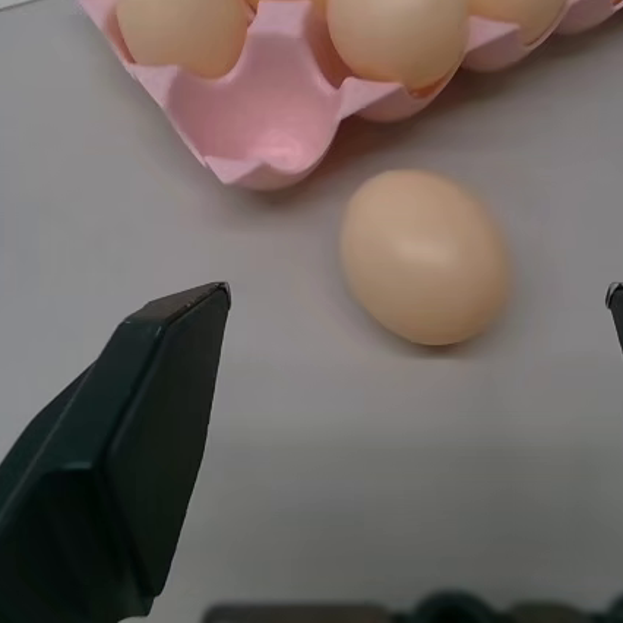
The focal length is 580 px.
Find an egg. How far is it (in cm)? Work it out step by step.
Location: (426, 255)
Edges: (425, 171), (425, 344)
Size in pixels = 344 - 171 = 173 px
True size ~ 4.3 cm
Distance = focal length * true size / size in pixels = 580 * 4.3 / 173 = 14.4 cm
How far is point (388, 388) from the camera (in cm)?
14.4
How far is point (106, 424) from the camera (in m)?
0.061
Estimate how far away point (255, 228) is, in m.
0.173
